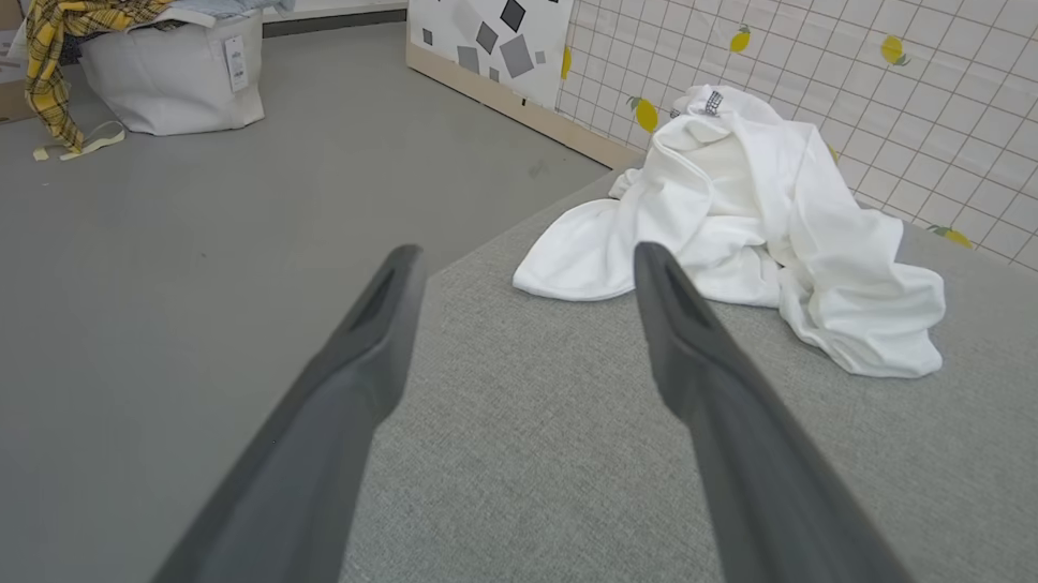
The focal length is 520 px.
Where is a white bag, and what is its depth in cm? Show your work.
Position in the image: (159, 72)
Opposite edges: (95, 92), (260, 67)
Size in the image = √((260 - 95)² + (92 - 67)²) = 167 px
Physical size ≈ 33.7 cm
Distance from the camera = focal length · physical size / size in the image = 520 · 33.7 / 167 = 104.9 cm
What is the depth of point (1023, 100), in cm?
71.3
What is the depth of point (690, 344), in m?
0.08
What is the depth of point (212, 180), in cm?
101.5
